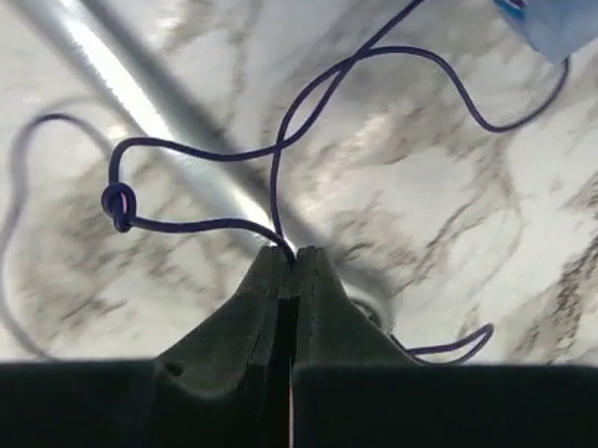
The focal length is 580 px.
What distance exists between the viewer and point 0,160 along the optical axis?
0.637 feet

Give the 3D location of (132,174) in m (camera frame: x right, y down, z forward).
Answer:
(-0.056, -0.017, 0.194)

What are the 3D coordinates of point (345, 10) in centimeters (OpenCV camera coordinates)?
(1.3, -6.1, 16.1)

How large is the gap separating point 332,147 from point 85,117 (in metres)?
0.080

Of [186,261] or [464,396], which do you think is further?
[186,261]

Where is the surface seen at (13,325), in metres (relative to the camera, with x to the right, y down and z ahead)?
(-0.114, 0.040, 0.236)

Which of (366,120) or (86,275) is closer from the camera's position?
(366,120)

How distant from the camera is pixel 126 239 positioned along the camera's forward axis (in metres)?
0.209

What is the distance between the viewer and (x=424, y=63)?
16.8cm

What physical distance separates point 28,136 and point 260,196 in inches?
3.08

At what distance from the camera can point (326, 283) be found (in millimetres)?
113

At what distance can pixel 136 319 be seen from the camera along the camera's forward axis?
0.756ft

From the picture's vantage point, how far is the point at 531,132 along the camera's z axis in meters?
0.179

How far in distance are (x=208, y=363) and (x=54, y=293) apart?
17.0 cm

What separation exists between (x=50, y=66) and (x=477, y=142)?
13.6 cm

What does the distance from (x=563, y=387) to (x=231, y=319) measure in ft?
0.223

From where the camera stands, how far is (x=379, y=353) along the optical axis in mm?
81

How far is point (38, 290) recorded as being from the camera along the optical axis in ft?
0.737

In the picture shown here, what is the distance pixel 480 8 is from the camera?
0.158 m

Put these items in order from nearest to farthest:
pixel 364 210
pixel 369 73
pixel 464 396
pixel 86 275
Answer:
pixel 464 396 < pixel 369 73 < pixel 364 210 < pixel 86 275

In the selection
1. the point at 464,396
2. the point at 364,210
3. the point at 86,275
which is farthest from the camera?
the point at 86,275

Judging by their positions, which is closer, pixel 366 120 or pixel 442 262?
pixel 366 120

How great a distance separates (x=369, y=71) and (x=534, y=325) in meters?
0.123
